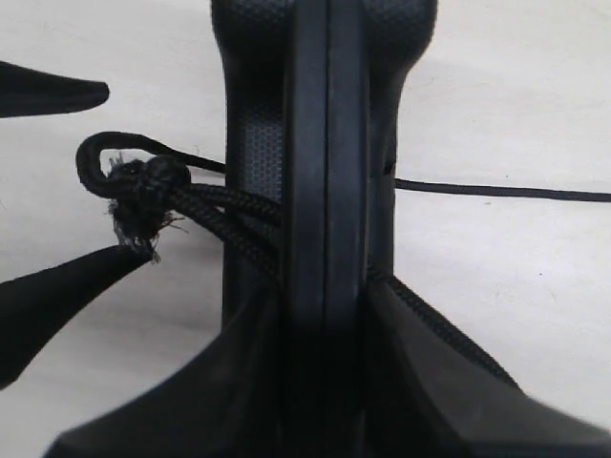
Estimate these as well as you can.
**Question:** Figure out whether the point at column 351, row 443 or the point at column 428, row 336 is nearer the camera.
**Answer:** The point at column 428, row 336.

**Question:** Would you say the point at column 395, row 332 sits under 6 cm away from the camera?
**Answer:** No.

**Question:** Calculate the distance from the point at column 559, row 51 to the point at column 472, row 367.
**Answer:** 33.3 cm.

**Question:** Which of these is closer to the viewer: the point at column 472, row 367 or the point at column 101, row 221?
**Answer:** The point at column 472, row 367.

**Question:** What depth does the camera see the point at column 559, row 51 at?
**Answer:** 33.8 cm.

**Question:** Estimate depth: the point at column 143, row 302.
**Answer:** 33.3 cm.

